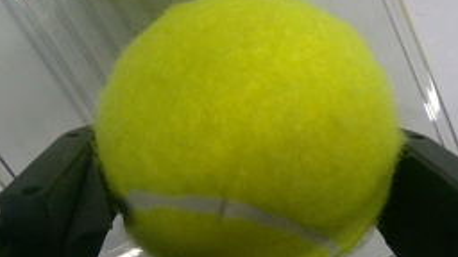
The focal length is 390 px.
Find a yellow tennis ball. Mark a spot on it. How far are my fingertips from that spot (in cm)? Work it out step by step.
Where the fingertips would meet: at (239, 158), depth ≈ 10.8 cm
Yellow tennis ball: at (249, 140), depth ≈ 5.8 cm
Ahead = object depth - fingertip depth = 5.8 - 10.8 = -5.0 cm
Right of the fingertips ≈ -0.1 cm
Down from the fingertips ≈ -0.1 cm
Distance = √(ahead² + right² + down²) = √((-5.0)² + (-0.1)² + (-0.1)²) = 5.0 cm
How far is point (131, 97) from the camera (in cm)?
6.8
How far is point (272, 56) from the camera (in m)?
0.061
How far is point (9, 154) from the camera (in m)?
0.160
